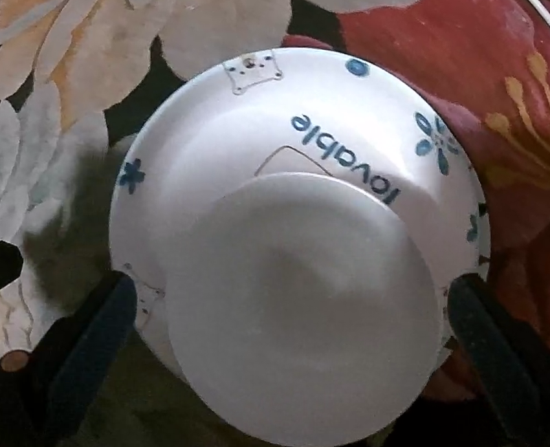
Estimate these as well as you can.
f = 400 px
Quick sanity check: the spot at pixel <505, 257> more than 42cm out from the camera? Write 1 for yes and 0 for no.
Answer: 0
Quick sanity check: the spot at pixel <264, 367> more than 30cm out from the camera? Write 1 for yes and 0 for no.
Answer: 0
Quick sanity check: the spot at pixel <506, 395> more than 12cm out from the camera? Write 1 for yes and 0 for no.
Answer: 0
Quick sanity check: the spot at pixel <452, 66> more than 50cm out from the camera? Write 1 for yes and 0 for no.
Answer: 0
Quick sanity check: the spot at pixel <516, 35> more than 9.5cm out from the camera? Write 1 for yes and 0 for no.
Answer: 1
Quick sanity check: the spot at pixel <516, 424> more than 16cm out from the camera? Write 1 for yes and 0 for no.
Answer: 0
